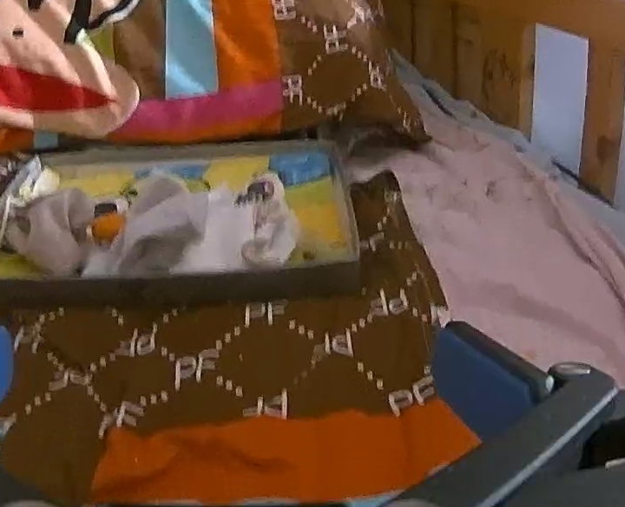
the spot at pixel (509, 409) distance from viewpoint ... 4 in
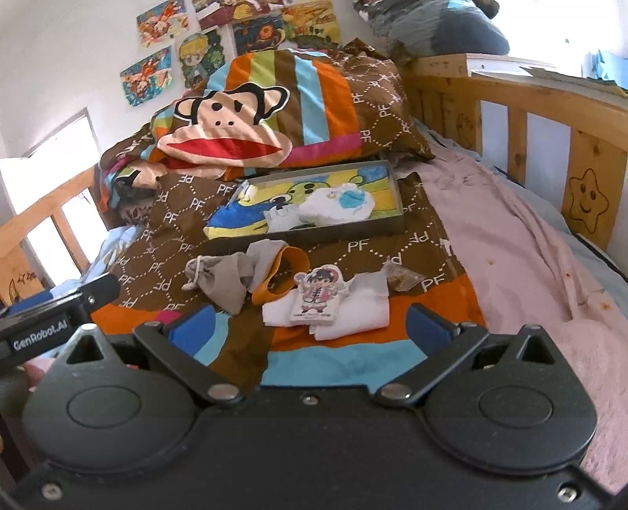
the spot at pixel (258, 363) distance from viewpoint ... 12 in
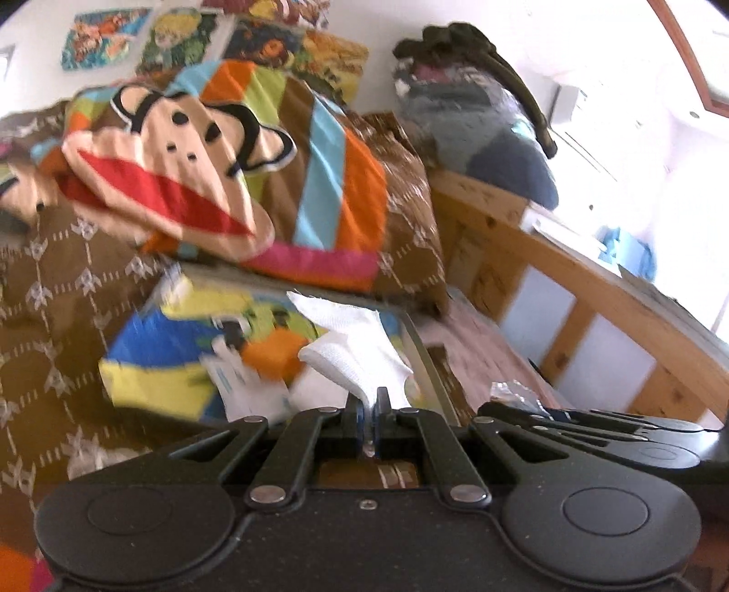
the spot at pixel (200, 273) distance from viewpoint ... 17 in
